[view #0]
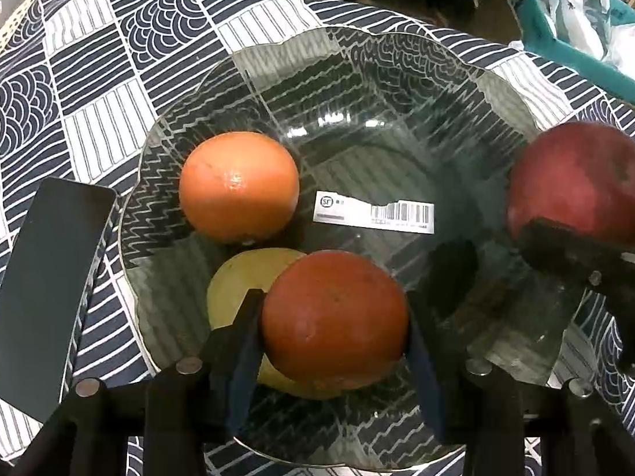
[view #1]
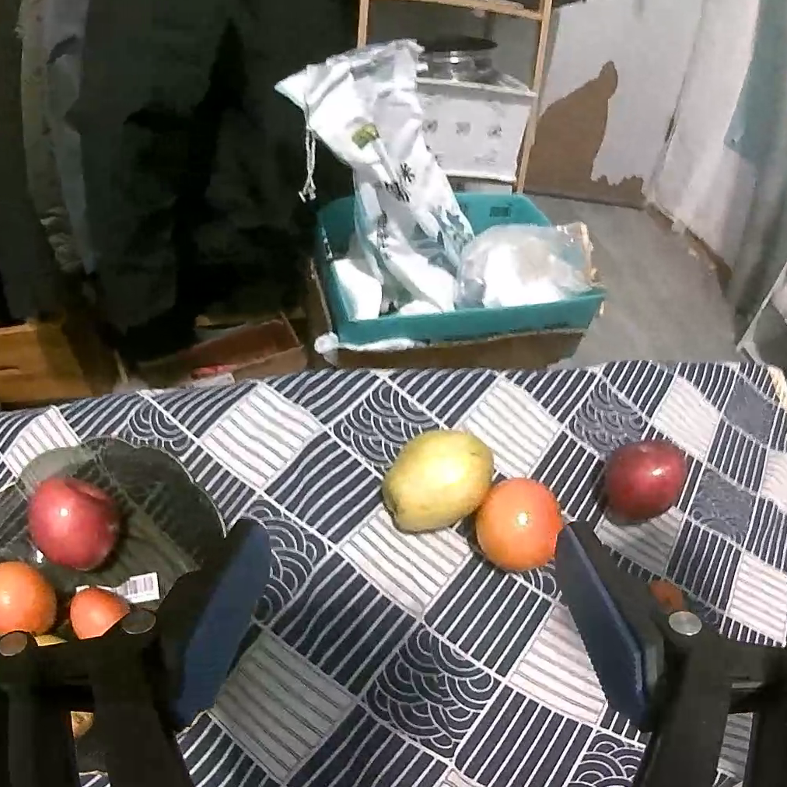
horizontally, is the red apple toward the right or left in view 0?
right
